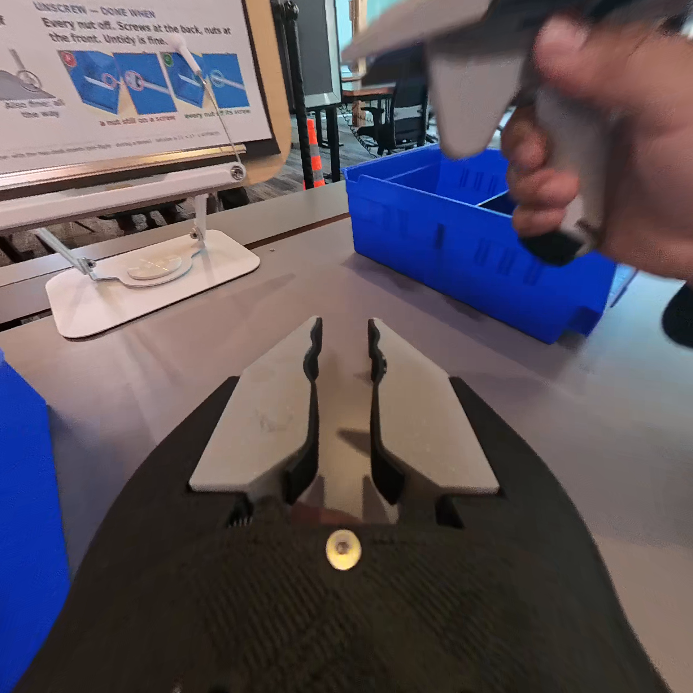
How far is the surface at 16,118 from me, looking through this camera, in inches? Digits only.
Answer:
7.7
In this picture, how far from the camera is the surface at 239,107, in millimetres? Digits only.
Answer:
264
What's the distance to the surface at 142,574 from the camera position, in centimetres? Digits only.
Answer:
5.0
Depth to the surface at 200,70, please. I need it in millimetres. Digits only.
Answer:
229
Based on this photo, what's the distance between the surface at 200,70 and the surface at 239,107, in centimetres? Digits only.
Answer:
4.0
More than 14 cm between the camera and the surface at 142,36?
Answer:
yes
